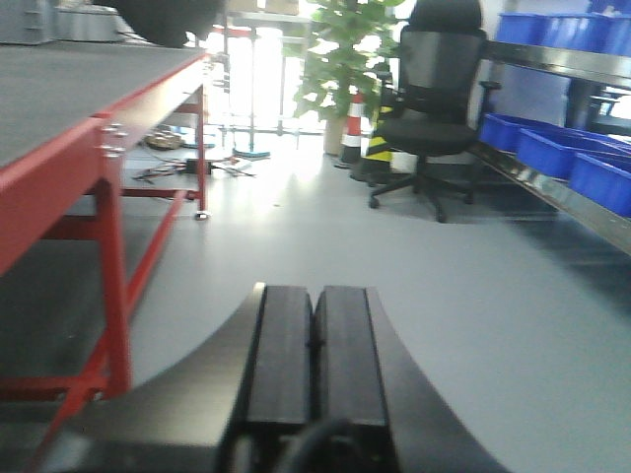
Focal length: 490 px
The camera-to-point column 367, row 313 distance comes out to 0.11 m.
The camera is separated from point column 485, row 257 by 2.16 m.
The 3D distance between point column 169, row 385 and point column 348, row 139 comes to 3.25 m.
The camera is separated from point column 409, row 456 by 0.07 m.
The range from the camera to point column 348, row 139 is 3.27 m.
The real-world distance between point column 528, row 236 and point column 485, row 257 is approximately 0.39 m.
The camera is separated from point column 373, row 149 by 3.02 m.
